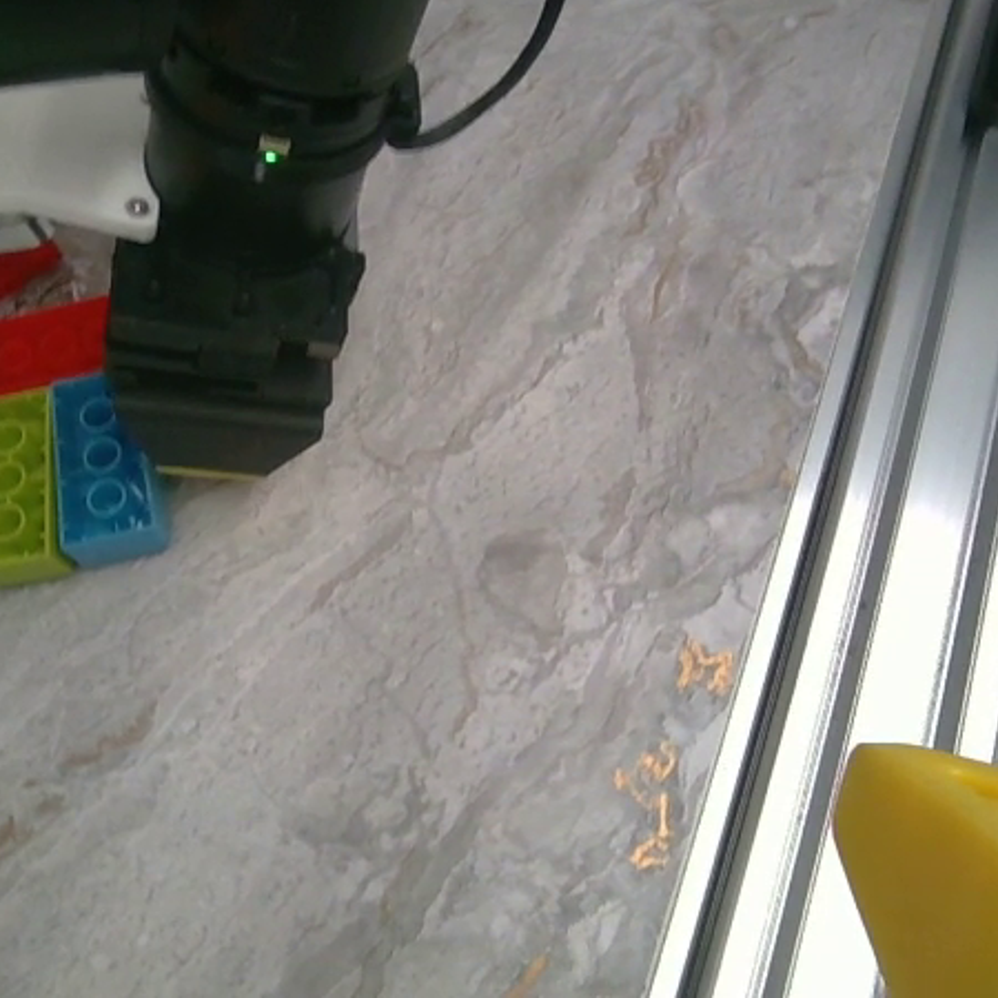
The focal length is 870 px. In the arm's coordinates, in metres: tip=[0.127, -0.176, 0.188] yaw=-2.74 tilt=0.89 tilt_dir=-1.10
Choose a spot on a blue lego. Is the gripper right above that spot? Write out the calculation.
Blue lego: pixel (114, 511)
Going straight down, the gripper lands at: (456, 845)
Offset right in the image ≈ -0.107 m
Offset up in the image ≈ 0.100 m
Image right, in the arm's axes = (cos(yaw), sin(yaw)) = (cos(-2.74), sin(-2.74)) = (-0.920, -0.391)
Image up, in the arm's axes = (-sin(yaw), cos(yaw)) = (0.391, -0.920)
Move = offset right × image right + offset up × image up = -0.107 × (-0.920, -0.391) + 0.100 × (0.391, -0.920) = (0.138, -0.050) m
Target = tip + move = (0.127, -0.176) + (0.138, -0.050) = (0.265, -0.226) m
Length of the move = √(0.138² + (-0.050)²) = 0.147 m
Lined up (within 0.02 m)? 0.147 ≥ 0.02, so no
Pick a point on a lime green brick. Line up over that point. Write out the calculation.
Lime green brick: pixel (5, 475)
Going straight down, the gripper lands at: (456, 845)
Offset right in the image ≈ -0.149 m
Offset up in the image ≈ 0.117 m
Image right, in the arm's axes = (cos(yaw), sin(yaw)) = (cos(-2.74), sin(-2.74)) = (-0.920, -0.391)
Image up, in the arm's axes = (-sin(yaw), cos(yaw)) = (0.391, -0.920)
Move = offset right × image right + offset up × image up = -0.149 × (-0.920, -0.391) + 0.117 × (0.391, -0.920) = (0.183, -0.049) m
Target = tip + move = (0.127, -0.176) + (0.183, -0.049) = (0.310, -0.225) m
Length of the move = √(0.183² + (-0.049)²) = 0.189 m
Lined up to begin with (within 0.02 m)? 0.189 ≥ 0.02, so no
